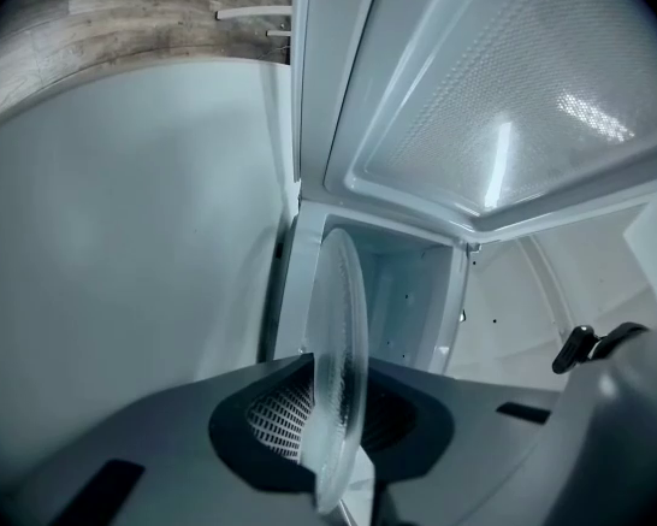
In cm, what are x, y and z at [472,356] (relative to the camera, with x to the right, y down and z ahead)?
(238.7, 156.1, 235.1)

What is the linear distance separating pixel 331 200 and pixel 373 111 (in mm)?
104

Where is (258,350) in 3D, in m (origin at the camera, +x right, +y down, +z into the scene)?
(-0.074, 0.093, 0.174)

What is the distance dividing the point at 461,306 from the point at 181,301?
28.4 cm

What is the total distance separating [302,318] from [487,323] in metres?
3.42

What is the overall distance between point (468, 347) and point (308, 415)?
3.63 meters

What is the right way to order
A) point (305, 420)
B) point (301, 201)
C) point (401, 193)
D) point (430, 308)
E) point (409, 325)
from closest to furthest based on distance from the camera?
point (305, 420) → point (401, 193) → point (301, 201) → point (430, 308) → point (409, 325)

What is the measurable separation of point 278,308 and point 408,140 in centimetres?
18.0

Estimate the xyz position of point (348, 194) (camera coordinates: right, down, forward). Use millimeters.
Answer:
(17, -60, 153)

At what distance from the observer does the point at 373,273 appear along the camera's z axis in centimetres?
45.6

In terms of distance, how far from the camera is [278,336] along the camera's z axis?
6.85 inches

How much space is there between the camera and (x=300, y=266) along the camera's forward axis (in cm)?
18.0

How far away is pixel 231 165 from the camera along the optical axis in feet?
0.21

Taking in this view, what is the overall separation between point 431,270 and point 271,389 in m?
0.26

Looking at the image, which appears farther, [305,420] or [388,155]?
[388,155]

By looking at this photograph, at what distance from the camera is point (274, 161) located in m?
0.12

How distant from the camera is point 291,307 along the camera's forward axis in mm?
177

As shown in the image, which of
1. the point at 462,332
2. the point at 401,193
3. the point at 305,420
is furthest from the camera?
the point at 462,332

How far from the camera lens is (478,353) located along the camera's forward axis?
89.63 inches

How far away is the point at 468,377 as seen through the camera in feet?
7.49

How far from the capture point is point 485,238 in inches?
6.84

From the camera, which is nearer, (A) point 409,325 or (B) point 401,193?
(B) point 401,193

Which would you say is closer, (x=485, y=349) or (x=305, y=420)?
(x=305, y=420)
